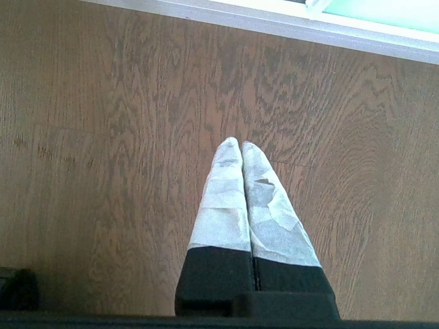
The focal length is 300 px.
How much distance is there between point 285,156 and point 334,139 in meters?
0.095

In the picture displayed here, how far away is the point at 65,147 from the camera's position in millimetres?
507

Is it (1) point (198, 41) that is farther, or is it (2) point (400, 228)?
(2) point (400, 228)

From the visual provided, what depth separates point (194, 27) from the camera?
49.4 centimetres

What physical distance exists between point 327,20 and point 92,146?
42.7cm

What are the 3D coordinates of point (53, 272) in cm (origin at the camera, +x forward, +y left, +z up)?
(53.5, 30.9, -20.2)

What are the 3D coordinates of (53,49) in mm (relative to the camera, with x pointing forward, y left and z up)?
(487, 280, 194)

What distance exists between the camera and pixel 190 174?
525 mm

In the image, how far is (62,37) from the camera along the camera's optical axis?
485 millimetres

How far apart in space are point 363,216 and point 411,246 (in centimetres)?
11.9

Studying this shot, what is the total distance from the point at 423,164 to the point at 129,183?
0.541 meters

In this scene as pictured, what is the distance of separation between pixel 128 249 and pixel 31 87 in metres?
0.329

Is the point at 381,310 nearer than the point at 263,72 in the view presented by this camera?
No

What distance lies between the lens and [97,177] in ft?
1.696

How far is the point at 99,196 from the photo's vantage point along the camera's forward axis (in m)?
0.521

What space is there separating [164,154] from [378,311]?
527mm

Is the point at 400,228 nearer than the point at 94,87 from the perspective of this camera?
No

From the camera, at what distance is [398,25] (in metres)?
0.428

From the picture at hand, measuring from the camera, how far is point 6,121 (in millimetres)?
496

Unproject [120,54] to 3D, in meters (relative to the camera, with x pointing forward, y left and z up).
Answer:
(0.493, 0.168, 0.185)

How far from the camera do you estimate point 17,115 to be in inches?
19.52
